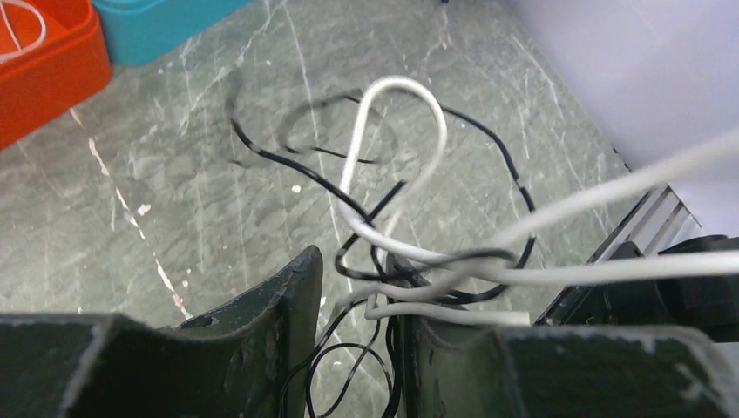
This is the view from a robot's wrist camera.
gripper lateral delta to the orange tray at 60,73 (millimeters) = left 191
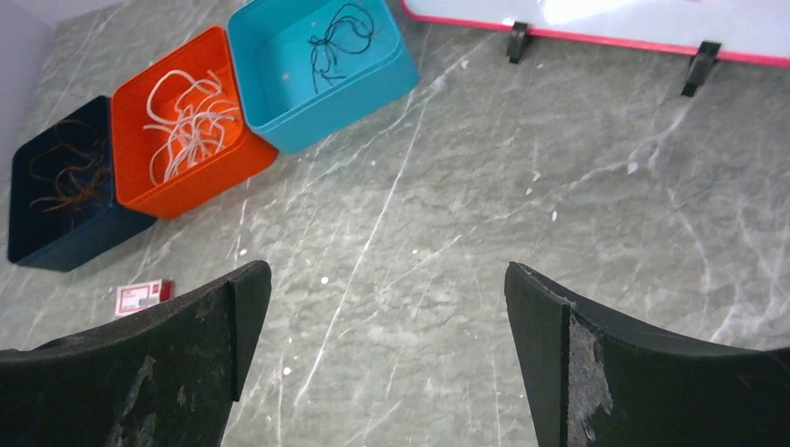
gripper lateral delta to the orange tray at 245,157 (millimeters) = left 169
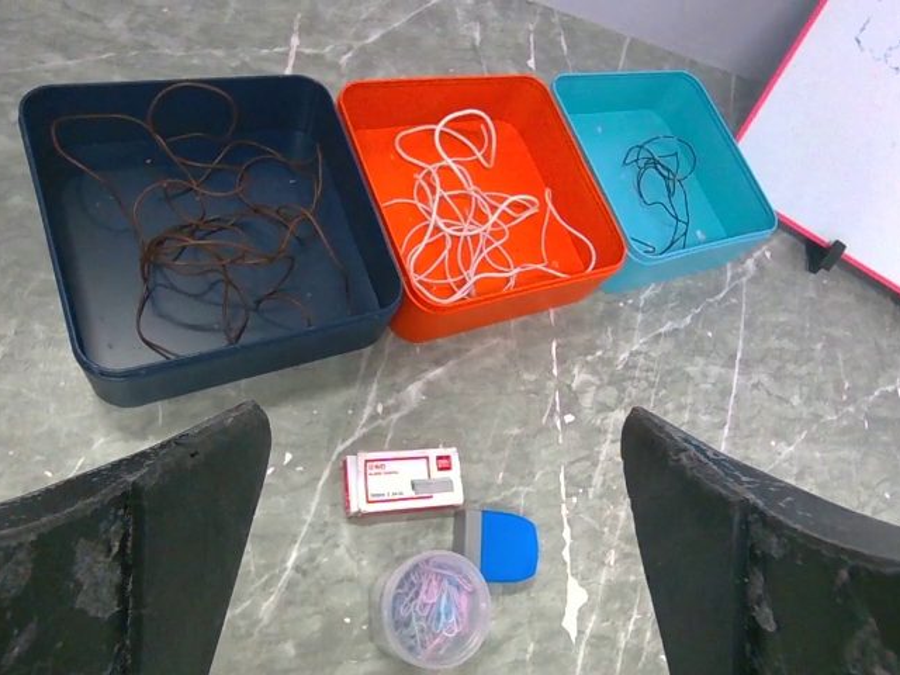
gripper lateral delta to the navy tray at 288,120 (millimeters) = left 130
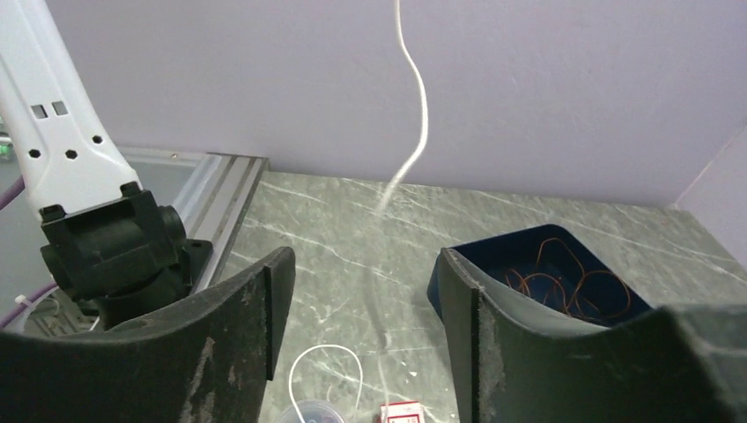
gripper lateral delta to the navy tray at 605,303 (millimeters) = right 259
